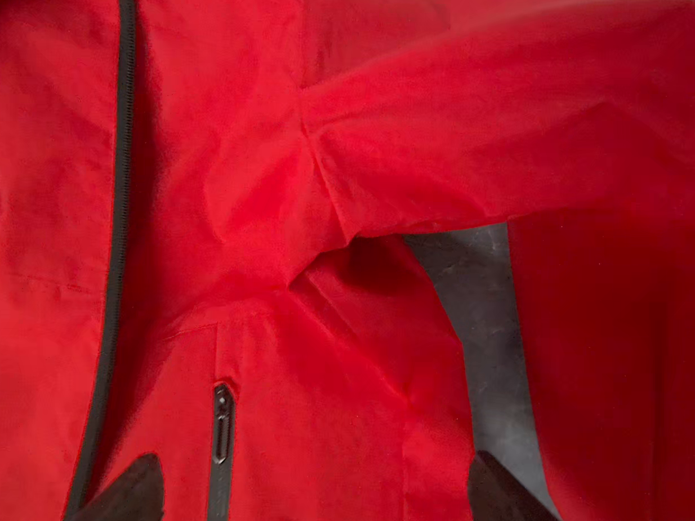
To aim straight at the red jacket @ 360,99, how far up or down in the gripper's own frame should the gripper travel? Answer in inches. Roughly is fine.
3 inches up

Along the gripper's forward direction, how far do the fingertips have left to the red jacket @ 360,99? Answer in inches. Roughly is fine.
4 inches

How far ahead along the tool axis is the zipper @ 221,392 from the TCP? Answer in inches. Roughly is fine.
4 inches

